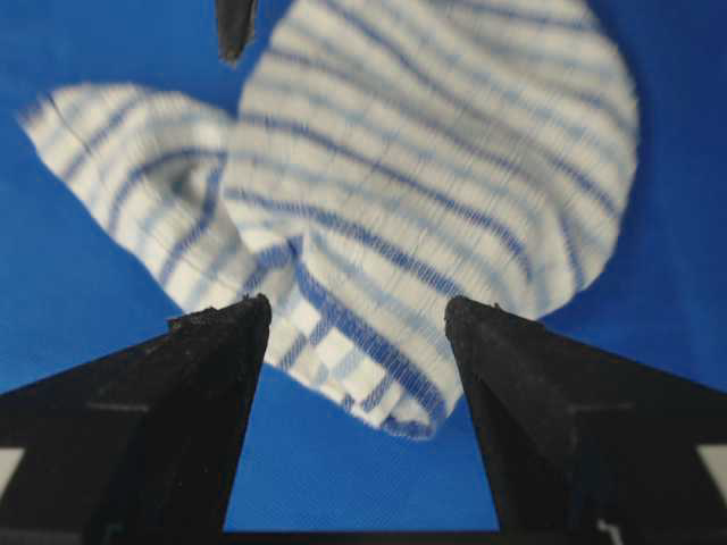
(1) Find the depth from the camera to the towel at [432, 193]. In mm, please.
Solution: The distance from the camera to the towel at [432, 193] is 266 mm.
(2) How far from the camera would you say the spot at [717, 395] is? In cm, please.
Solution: From the lens, the spot at [717, 395] is about 8.7 cm away.
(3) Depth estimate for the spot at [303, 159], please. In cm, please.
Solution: Measured from the camera, the spot at [303, 159] is 26.0 cm away.
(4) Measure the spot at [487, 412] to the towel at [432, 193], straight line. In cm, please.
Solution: From the spot at [487, 412] to the towel at [432, 193] it is 14.2 cm.
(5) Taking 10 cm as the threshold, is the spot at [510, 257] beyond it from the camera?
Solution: yes
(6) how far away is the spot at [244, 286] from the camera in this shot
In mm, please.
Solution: In this image, the depth of the spot at [244, 286] is roughly 255 mm.
